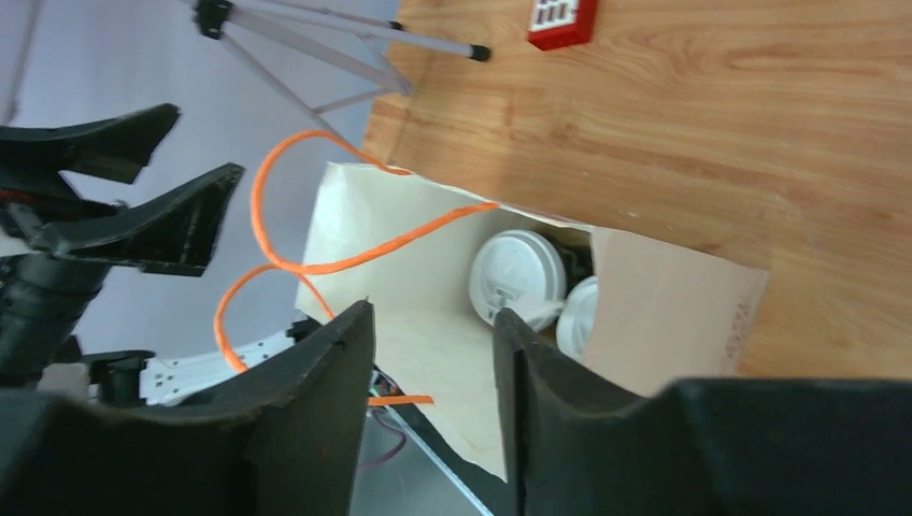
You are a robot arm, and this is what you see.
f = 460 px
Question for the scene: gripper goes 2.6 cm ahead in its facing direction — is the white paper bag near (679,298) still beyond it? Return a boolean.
True
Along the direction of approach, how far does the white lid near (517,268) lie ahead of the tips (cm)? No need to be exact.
15 cm along the approach axis.
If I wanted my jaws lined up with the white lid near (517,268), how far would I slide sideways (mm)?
Probably 60 mm right.
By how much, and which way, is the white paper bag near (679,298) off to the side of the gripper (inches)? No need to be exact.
5 in right, roughly.
